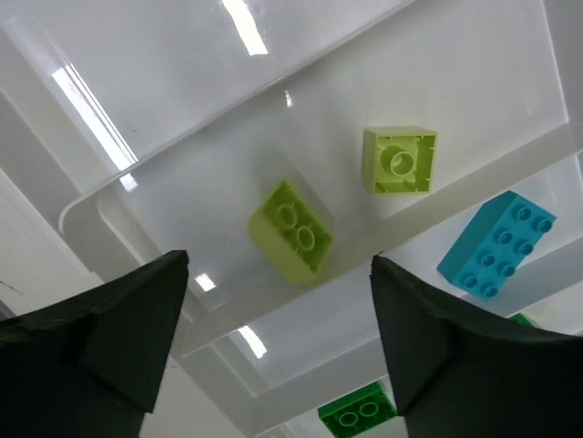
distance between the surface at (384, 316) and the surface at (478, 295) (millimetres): 121
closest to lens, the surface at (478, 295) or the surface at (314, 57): surface at (314, 57)
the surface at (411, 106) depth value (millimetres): 191
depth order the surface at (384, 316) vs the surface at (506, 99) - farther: surface at (506, 99)
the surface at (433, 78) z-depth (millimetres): 187
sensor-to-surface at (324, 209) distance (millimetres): 209
